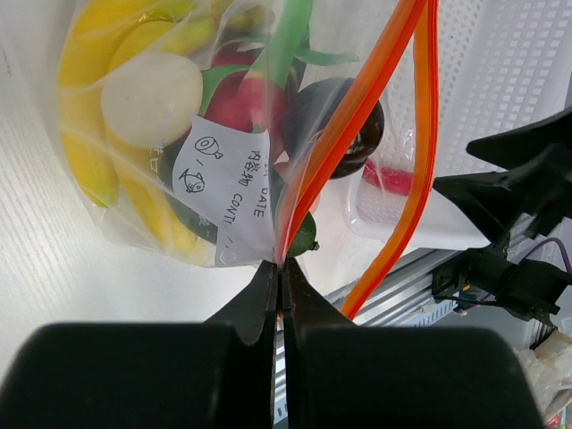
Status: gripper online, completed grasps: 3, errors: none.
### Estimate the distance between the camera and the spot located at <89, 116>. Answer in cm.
about 23.6 cm

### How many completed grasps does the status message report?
The status message reports 3 completed grasps.

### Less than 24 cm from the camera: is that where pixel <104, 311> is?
no

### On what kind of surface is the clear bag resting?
A plain white surface

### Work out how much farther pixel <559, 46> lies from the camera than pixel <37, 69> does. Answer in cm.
about 13.4 cm

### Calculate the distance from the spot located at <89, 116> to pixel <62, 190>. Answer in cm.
about 7.1 cm

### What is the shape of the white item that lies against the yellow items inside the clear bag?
The white item is rounded, like an egg.

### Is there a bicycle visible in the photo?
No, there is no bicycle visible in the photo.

